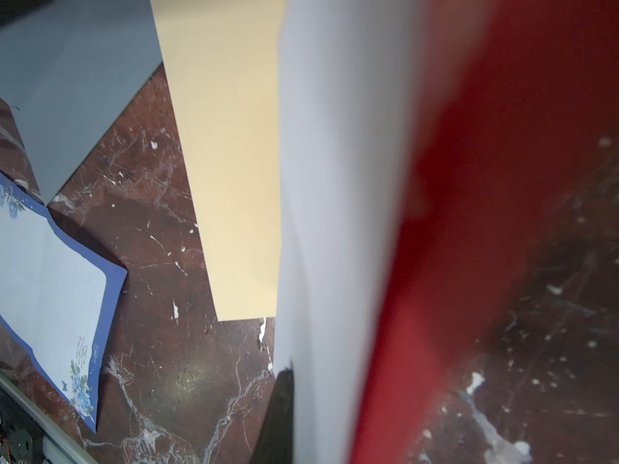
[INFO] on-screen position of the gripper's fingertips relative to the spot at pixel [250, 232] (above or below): below
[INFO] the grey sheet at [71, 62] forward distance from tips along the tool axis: 19 centimeters
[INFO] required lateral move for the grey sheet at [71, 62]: left
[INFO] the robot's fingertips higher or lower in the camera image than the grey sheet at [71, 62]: lower
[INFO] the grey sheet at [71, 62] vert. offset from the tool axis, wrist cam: up 11 centimeters
